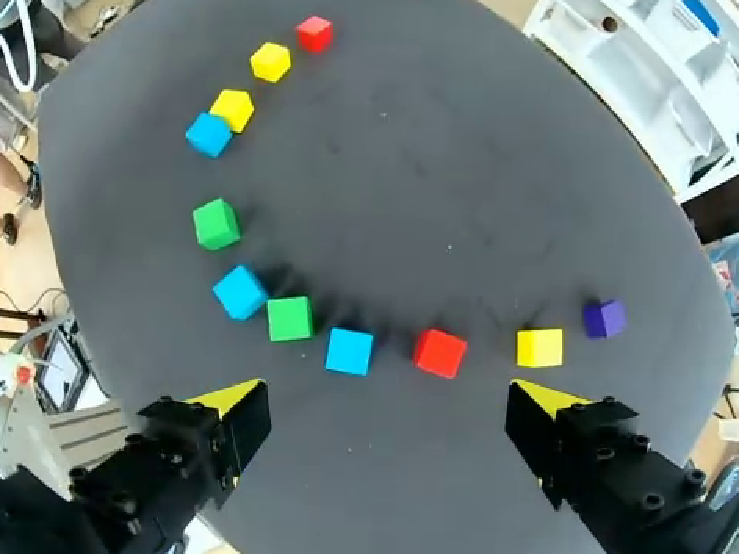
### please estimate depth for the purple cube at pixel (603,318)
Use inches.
9.7

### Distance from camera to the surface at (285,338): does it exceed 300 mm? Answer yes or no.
no

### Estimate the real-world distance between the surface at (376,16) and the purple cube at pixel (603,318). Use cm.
44.3

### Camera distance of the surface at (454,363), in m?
0.236

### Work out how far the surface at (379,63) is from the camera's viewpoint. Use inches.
12.5

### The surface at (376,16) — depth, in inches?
13.1

